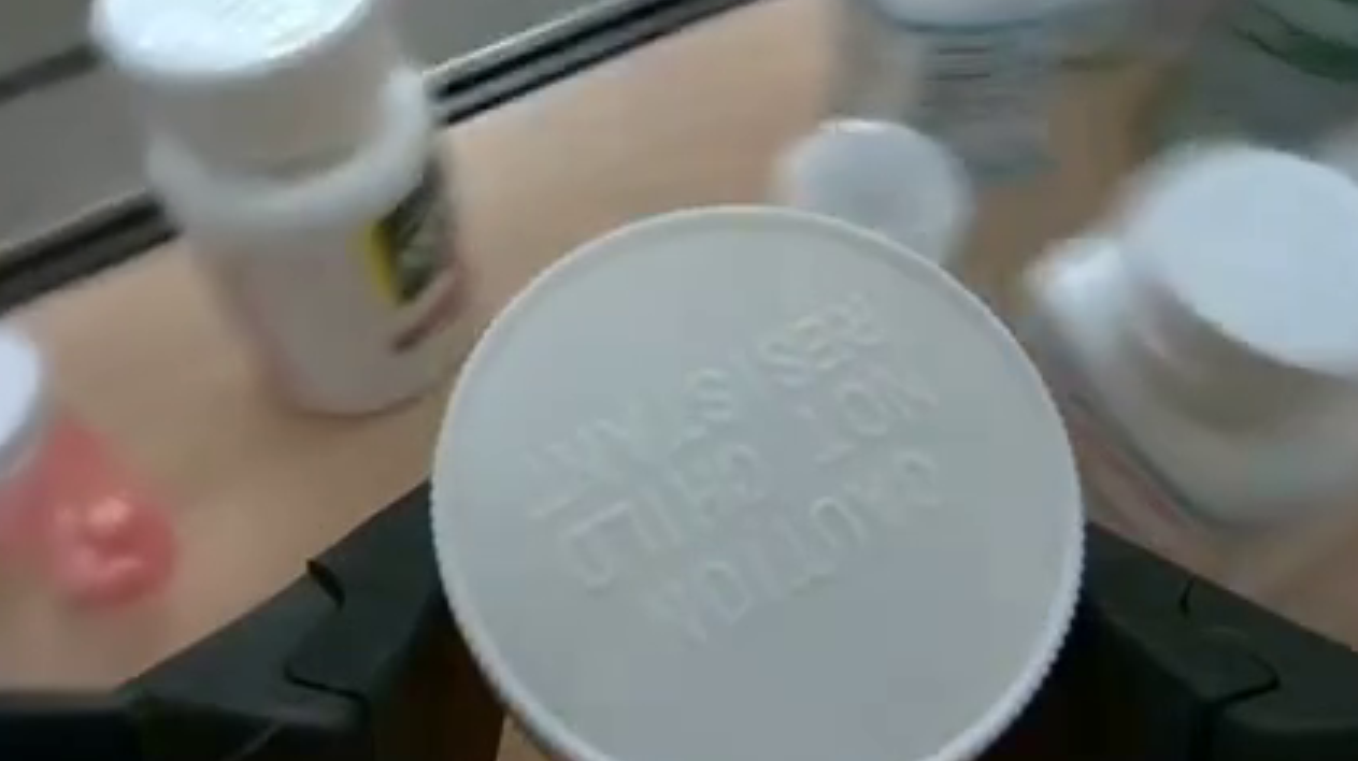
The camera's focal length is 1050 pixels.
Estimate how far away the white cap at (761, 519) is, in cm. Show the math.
Actual size ≈ 4.4 cm
Edge pixels: (433, 519), (1082, 519)
Apparent size = 1082 − 433 = 649 px
Distance from the camera = focal length × actual size / apparent size = 1050 × 4.4 / 649 = 7.1 cm
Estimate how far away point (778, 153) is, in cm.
26.3
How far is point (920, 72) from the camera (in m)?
0.225
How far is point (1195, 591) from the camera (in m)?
0.072
